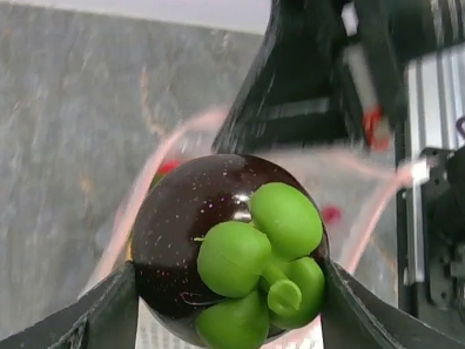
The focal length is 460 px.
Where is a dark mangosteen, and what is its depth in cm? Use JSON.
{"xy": [193, 233], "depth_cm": 13.1}
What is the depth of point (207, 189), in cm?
13.6
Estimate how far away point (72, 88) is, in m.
0.591
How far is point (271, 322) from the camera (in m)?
0.132
